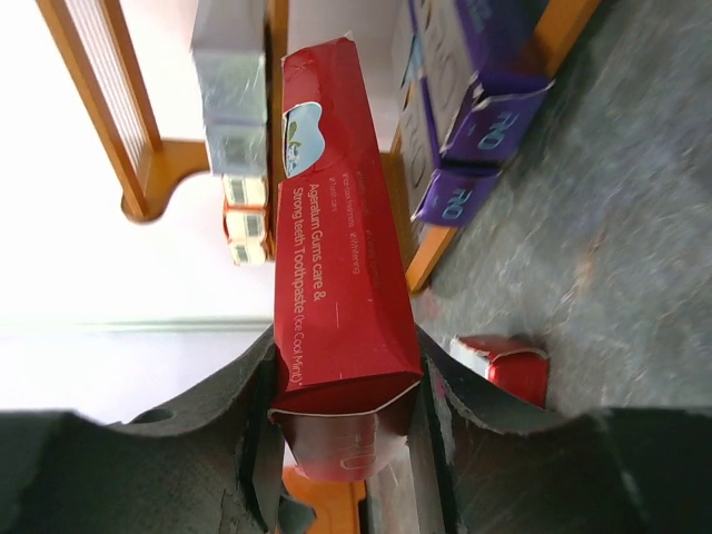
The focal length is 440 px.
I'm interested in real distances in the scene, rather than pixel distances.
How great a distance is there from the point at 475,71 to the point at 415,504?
0.46 meters

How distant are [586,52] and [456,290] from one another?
0.21 m

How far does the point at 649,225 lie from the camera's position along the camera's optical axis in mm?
179

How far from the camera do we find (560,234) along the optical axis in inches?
9.33

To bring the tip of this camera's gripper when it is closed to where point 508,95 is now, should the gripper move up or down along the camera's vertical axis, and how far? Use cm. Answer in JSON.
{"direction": "up", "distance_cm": 9.8}

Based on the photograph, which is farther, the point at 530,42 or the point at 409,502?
the point at 409,502

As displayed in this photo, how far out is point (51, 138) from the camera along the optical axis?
1.826ft

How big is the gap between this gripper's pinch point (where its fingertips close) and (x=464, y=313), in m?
0.23

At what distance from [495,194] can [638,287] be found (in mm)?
142

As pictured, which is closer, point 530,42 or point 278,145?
point 530,42

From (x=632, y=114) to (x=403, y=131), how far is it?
6.14 inches

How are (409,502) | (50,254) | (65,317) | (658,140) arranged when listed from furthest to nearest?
(65,317)
(50,254)
(409,502)
(658,140)

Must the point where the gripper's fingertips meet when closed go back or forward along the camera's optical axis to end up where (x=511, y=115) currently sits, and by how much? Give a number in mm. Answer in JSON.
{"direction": "forward", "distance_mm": 52}

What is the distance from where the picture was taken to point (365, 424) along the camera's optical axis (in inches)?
4.45

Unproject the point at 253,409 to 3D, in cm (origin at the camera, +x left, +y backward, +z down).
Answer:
(1.9, -8.2, 2.7)

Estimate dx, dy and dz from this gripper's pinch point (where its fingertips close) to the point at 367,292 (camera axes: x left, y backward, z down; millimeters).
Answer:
(-6, 32, -14)

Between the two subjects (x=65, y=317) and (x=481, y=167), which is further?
(x=65, y=317)

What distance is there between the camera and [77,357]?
101.5cm

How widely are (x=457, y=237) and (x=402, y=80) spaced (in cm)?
13.5

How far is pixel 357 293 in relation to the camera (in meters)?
0.12

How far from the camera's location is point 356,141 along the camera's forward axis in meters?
0.16

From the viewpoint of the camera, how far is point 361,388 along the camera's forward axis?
104mm

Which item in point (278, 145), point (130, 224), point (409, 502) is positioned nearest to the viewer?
point (278, 145)

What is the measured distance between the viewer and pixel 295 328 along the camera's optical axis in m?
0.12

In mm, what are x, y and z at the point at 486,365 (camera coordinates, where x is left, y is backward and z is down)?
(-74, -241, 54)

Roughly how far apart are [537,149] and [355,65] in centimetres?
12.6

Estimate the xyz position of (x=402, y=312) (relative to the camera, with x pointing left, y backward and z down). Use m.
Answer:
(-0.013, -0.116, 0.012)
